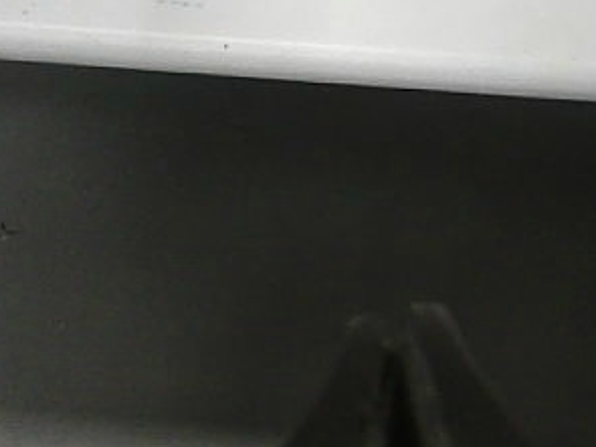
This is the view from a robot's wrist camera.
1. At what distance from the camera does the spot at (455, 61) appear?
16.2 in, roughly.
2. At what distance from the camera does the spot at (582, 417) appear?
42.1 in, roughly.
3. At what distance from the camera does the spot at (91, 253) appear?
47.6 in, roughly.
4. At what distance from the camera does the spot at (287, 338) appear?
45.1 in, roughly.
